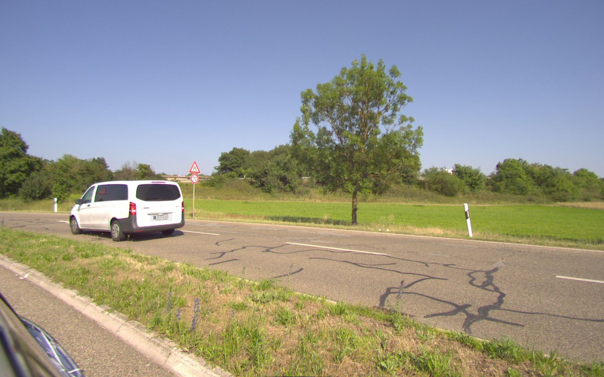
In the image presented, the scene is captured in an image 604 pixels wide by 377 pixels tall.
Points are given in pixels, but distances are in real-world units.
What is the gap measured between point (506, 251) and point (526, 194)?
72905 mm

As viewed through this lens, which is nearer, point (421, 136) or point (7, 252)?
point (7, 252)

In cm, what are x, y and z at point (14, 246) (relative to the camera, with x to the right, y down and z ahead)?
(-701, 142, 779)

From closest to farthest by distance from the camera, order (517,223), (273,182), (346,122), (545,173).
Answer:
(346,122)
(517,223)
(273,182)
(545,173)

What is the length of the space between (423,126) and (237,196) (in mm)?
47815

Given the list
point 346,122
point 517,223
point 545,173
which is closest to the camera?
point 346,122

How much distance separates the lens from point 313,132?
48.5ft

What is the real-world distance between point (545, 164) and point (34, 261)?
96996mm

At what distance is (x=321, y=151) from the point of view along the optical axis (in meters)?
15.0

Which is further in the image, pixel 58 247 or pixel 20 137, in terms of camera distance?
pixel 20 137

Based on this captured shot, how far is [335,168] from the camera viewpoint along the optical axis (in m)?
13.8

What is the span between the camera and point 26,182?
3421 cm

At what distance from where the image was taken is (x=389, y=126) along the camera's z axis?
46.4 ft

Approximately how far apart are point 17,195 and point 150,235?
133ft

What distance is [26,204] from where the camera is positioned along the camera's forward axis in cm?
3416

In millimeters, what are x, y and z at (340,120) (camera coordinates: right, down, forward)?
(2057, -3121, 15042)

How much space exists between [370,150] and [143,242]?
915 cm

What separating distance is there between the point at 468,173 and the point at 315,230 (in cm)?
6455

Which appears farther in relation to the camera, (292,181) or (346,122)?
(292,181)

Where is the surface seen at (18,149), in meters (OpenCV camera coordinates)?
(-32.26, -4.31, 36.28)

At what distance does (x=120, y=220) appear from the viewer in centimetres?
935

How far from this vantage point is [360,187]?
49.5ft

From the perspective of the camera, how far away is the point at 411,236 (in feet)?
32.2
